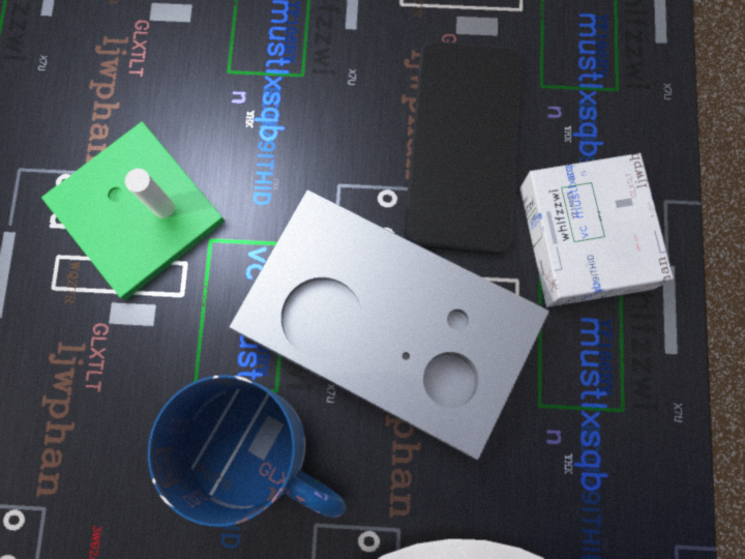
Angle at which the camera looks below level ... 78°
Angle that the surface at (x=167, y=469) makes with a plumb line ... 1°
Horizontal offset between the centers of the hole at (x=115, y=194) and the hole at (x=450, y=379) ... 244 mm
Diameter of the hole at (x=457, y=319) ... 13 mm
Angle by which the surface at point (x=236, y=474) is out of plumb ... 90°
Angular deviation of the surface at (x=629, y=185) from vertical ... 90°
